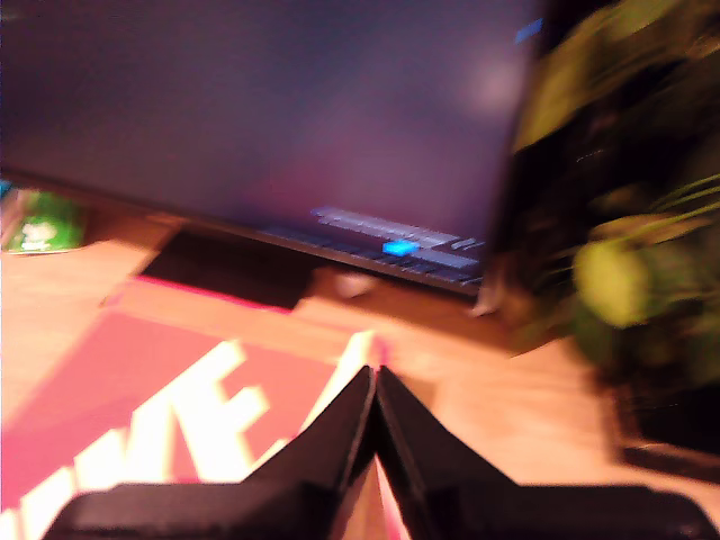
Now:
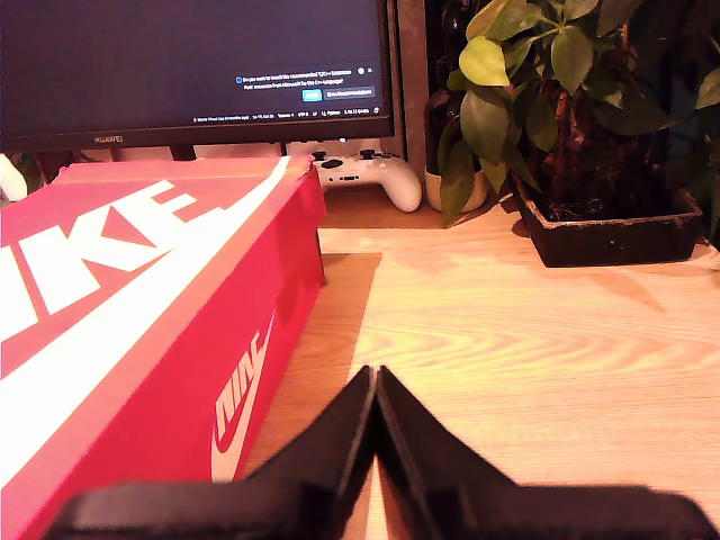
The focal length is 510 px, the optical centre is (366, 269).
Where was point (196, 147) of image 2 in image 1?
hidden
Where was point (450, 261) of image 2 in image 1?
[509, 422]
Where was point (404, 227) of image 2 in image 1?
[464, 343]
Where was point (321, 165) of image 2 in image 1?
hidden
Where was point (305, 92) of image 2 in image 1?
[386, 245]
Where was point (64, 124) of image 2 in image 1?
[113, 191]
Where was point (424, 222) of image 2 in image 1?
[487, 339]
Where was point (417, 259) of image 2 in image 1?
[474, 407]
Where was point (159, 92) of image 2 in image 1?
[221, 196]
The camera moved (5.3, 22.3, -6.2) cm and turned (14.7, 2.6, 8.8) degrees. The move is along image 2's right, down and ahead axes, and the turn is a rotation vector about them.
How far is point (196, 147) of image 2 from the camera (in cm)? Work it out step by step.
Match in image 1: hidden, so can't triangulate
Depth by eye ≈ 53.9 cm
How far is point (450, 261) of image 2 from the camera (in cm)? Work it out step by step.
Match in image 1: (509, 422)
Lens distortion: small
Corrected for the turn = (509, 422) rotated by (-14.7, -2.6, -8.8) degrees = (534, 550)
Parallax in y = 550 − 261 = 289 px
Pixels from centre = 550 − 269 = 281 px
Depth = (focal length × move down − pixels from centre × move ahead) / parallax = (510 × 22.3 − 281 × (-6.2)) / 289 = (11373 − (-1742.2)) / 289 = 13115.2 / 289 = 45.4 cm
